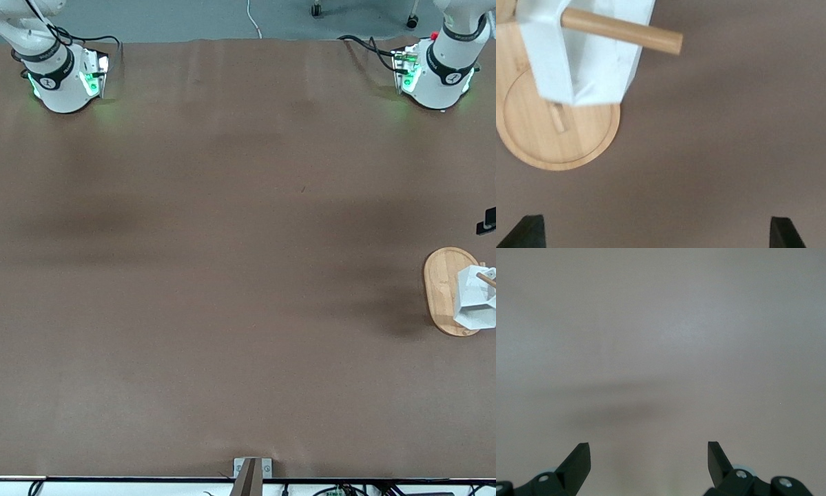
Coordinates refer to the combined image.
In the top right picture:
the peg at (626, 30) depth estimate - 167 mm
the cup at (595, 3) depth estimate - 186 mm
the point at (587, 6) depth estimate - 184 mm
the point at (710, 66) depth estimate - 476 mm
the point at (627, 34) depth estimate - 167 mm
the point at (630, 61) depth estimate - 225 mm
